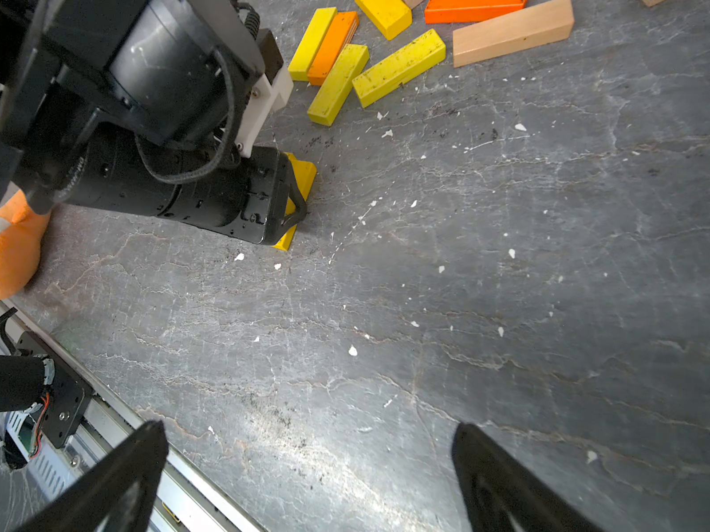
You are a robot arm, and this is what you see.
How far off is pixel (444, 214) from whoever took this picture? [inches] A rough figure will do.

Estimated at 11 in.

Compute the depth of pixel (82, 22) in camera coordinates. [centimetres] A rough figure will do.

Approximately 8 cm.

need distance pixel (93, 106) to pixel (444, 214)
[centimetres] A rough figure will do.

Just about 24 cm.

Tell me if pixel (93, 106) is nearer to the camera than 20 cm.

yep

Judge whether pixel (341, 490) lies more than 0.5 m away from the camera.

nope

